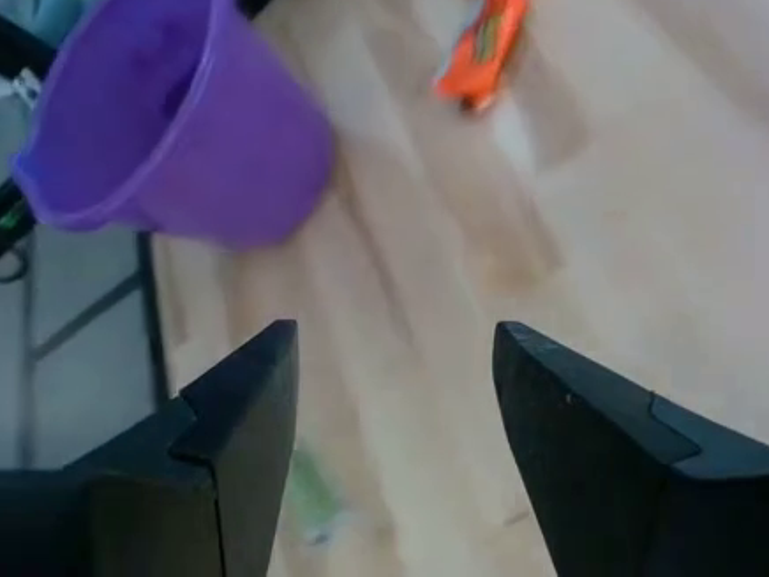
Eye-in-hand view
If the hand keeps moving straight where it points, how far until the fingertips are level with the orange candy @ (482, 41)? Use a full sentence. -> Depth-wise, along the approach, the orange candy @ (482, 41) lies in front of the fingers by 24.6 centimetres.
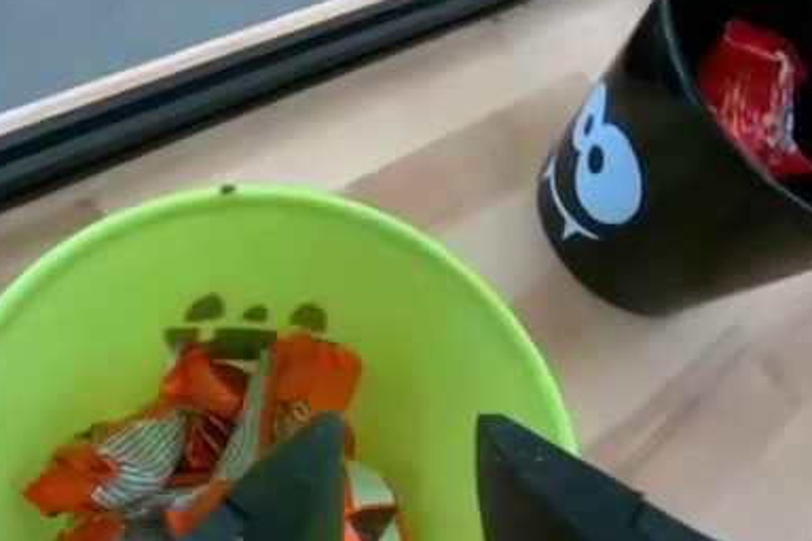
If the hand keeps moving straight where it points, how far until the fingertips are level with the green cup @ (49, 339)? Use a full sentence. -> Depth-wise, along the approach, the green cup @ (49, 339) lies in front of the fingers by 5.6 centimetres.
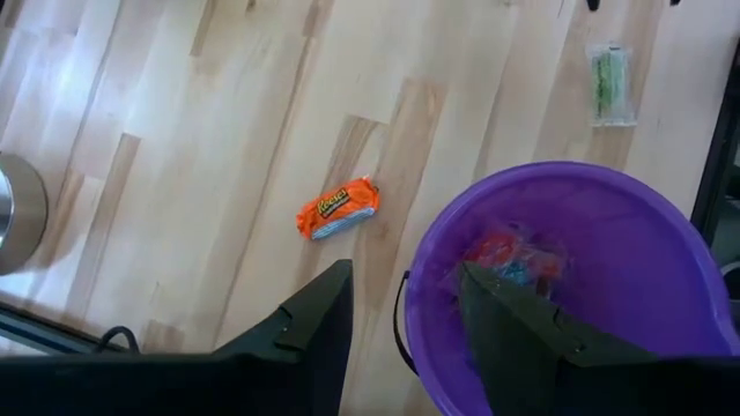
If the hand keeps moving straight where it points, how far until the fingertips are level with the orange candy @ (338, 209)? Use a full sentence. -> Depth-wise, along the approach, the orange candy @ (338, 209) lies in front of the fingers by 22.1 centimetres.
